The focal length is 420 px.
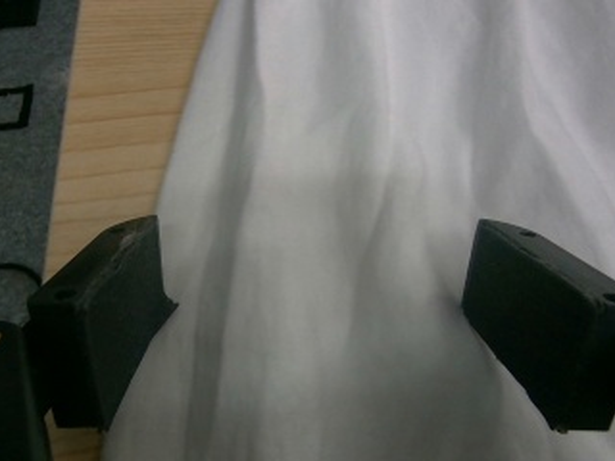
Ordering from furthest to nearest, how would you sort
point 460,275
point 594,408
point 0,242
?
point 0,242 → point 460,275 → point 594,408

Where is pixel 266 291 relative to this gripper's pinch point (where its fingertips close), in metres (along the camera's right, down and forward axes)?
(-0.012, 0.009, -0.003)

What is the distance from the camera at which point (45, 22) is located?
34.91 inches

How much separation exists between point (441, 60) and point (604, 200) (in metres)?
0.067

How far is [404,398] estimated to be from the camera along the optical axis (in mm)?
91

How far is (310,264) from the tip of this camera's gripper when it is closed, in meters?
0.003

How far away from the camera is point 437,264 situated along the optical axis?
10.8 cm

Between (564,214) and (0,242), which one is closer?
(564,214)

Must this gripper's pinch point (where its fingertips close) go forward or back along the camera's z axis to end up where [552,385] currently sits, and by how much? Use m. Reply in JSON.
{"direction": "back", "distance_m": 0.039}

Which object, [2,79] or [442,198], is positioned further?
[2,79]

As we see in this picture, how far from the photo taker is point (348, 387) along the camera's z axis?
4.02 inches

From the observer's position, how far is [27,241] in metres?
0.659

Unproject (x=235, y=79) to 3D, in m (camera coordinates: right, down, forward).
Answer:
(-0.024, -0.050, 0.137)

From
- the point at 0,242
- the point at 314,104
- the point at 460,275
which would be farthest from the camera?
the point at 0,242

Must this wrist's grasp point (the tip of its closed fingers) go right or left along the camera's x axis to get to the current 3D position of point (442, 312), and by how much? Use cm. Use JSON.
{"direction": "right", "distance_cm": 2.9}

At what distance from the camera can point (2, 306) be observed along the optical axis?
610mm

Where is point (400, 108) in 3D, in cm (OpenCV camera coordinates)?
(2.9, -3.9, 13.5)

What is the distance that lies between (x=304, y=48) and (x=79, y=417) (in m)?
0.127

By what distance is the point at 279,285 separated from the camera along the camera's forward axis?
0.367ft

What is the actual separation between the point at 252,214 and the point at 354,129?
0.043 meters

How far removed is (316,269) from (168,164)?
0.055 m

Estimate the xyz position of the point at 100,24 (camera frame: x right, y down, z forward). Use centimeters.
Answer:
(-7.7, -7.7, 15.0)

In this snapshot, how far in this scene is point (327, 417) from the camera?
0.104 m

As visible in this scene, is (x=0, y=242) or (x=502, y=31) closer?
(x=502, y=31)

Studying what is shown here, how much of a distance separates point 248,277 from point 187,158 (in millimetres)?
43

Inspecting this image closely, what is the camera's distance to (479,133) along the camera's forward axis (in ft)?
0.439

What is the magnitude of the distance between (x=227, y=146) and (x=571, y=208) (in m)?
0.099
